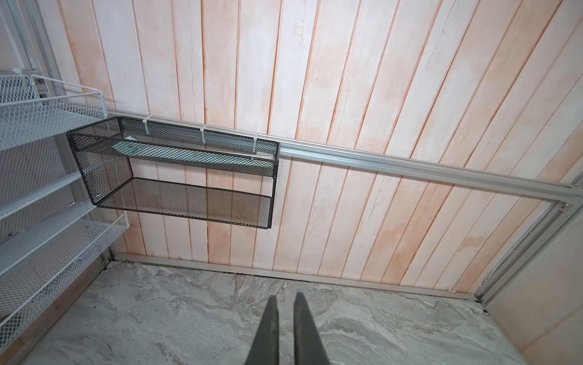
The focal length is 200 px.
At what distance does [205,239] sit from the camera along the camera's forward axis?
0.58 meters

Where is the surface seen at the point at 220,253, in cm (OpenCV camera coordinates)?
(-19.3, 18.4, 60.5)

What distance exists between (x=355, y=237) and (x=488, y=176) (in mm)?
325

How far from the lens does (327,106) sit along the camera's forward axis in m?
0.42

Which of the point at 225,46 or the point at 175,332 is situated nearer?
the point at 225,46

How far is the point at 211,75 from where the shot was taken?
15.84 inches

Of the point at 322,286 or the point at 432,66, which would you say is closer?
the point at 432,66

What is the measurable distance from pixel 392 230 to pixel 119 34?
0.73 metres

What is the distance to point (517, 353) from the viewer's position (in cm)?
52.1

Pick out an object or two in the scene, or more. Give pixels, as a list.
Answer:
- black mesh shelf [189, 202]
- white mesh rack [47, 119]

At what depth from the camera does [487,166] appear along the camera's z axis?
48.0cm

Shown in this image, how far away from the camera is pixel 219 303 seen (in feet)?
1.68

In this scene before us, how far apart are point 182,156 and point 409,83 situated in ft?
1.45

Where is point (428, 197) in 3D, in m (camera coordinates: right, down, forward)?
(0.365, 0.026, 0.522)

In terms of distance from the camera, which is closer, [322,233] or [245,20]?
[245,20]

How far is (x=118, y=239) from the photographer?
58.8 cm

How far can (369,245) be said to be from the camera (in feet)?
1.91

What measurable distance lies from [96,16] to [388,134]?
0.59 m
